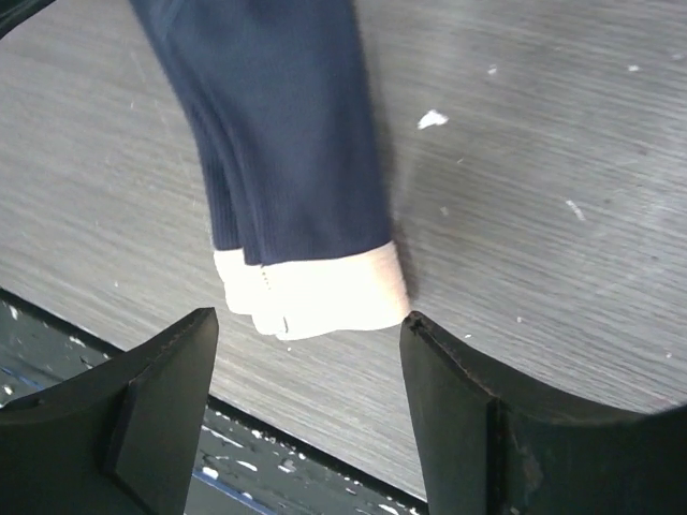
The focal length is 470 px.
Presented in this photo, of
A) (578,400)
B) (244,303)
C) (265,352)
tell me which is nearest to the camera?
(578,400)

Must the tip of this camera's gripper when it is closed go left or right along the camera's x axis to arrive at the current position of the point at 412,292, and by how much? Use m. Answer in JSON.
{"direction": "right", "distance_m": 0.044}

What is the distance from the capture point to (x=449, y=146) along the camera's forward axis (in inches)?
7.41

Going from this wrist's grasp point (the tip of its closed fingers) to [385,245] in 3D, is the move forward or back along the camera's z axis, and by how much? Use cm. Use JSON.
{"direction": "forward", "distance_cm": 4.7}

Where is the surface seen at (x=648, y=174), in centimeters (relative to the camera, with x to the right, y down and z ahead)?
(10.8, -3.0, 17.1)

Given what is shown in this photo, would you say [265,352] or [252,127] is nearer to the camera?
[252,127]

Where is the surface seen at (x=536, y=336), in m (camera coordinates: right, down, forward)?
(0.083, 0.034, 0.205)

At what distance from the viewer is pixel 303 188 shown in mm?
189

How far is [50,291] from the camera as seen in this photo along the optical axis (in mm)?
293

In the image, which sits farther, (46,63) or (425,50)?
(46,63)

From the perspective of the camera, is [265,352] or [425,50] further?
[265,352]

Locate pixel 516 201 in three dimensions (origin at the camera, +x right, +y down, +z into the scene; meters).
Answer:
(0.068, -0.022, 0.188)

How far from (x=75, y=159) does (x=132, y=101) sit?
5.5 cm

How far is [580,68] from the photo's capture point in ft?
0.545

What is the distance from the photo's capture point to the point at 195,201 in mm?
234

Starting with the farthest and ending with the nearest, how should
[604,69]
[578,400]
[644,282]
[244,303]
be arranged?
[244,303], [644,282], [604,69], [578,400]

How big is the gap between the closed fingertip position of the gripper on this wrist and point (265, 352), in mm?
116

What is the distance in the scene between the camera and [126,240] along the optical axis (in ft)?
0.846

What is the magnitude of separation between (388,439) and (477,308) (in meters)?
0.093

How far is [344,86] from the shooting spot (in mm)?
178

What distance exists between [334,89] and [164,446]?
13.6cm

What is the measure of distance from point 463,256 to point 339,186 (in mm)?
62

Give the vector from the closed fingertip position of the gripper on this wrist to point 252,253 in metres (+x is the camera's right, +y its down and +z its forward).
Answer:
(-0.028, -0.022, 0.054)

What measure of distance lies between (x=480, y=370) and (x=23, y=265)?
1.025ft

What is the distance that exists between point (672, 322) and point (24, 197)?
340mm

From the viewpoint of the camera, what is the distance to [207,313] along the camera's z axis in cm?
14.1

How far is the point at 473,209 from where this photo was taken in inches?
7.63
